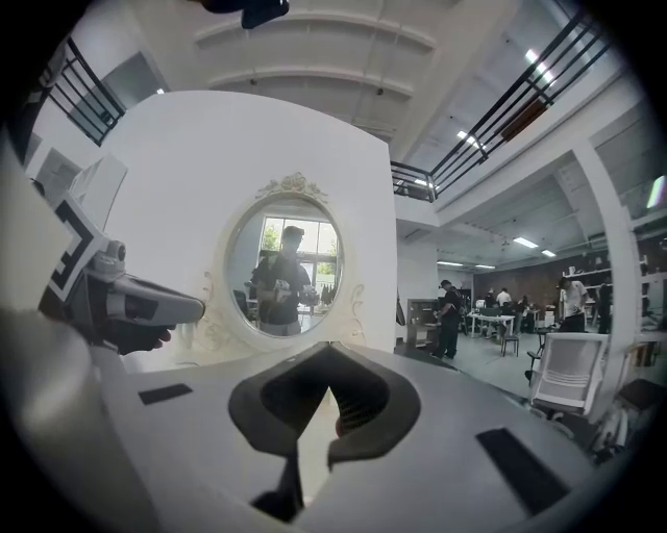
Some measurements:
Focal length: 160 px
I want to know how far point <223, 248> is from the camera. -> 21.3 in, roughly.
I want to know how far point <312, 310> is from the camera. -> 22.9 in, roughly.
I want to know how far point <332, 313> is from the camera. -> 21.9 in, roughly.
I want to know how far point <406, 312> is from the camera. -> 137.4 in, roughly.
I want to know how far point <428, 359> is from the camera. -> 97.5 in, roughly.
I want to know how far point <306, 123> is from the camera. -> 27.7 in, roughly.
